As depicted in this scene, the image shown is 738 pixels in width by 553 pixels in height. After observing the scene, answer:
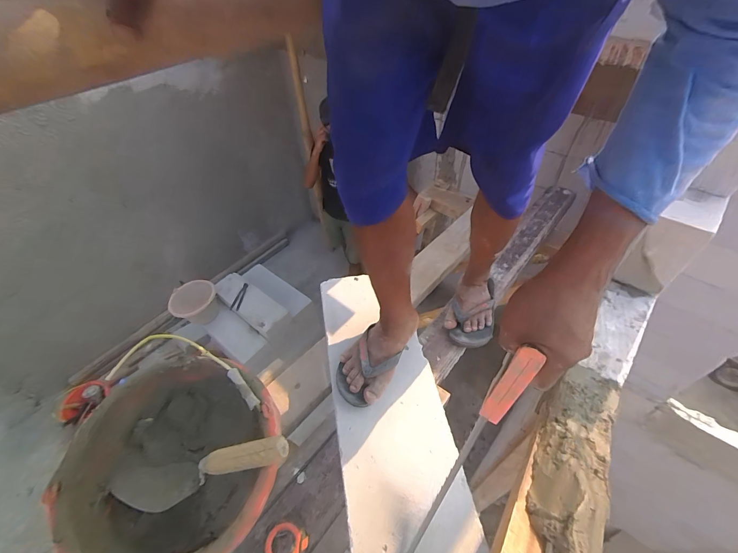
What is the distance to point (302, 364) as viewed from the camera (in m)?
0.733

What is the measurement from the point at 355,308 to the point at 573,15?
573mm

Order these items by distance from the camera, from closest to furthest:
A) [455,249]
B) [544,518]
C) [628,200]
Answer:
[628,200] → [544,518] → [455,249]

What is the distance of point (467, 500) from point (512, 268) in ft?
2.060

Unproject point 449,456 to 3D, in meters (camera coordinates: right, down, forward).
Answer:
(0.131, 0.293, 0.537)

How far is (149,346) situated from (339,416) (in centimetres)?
200.6

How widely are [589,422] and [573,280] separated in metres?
0.460

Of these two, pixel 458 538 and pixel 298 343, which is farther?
pixel 298 343

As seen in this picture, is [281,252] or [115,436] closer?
[115,436]

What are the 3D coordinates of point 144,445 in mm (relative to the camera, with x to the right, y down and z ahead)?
(-335, 253, 491)

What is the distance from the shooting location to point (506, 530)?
393 mm

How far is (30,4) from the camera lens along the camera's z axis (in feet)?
0.851

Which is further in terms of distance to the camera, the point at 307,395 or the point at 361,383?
the point at 307,395

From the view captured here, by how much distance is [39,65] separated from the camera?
25.1 cm

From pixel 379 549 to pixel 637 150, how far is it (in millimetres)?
549

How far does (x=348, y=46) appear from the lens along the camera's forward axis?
0.347 m

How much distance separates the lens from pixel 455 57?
1.164ft

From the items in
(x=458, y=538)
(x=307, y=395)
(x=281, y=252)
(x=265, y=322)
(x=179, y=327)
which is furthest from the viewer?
(x=281, y=252)

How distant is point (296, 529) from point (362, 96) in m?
0.620

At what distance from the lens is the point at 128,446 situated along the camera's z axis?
1.612 feet

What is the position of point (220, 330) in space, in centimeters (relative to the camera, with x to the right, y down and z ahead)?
(-82.9, 30.3, 183.7)

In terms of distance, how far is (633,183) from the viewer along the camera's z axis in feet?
0.834

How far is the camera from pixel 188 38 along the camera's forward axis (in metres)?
0.342
